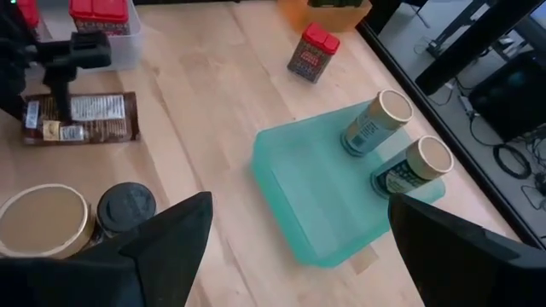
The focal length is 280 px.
Seen from the camera, which is farther off, the point at (306, 253) or the point at (490, 254)?
[1] the point at (490, 254)
[2] the point at (306, 253)
Answer:
[2] the point at (306, 253)
camera distance: the point at (113, 165) less than the point at (71, 67)?
[1] Yes
[2] No
Answer:
[2] No
What's the distance from my viewpoint to the point at (104, 181)?
[1] 0.158m
[2] 0.336m
Answer:
[2] 0.336m
Work out how far the point at (29, 251) is from the camera's viewpoint.
[1] 0.061m
[2] 0.090m
[3] 0.197m
[4] 0.133m
Answer:
[3] 0.197m
What's the camera's distance to the point at (93, 112)?
[1] 0.185m
[2] 0.712m
[3] 0.363m
[4] 1.397m
Answer:
[3] 0.363m
Say how far the point at (306, 253) is from the point at (93, 112).
[1] 0.214m
[2] 0.328m
Answer:
[2] 0.328m
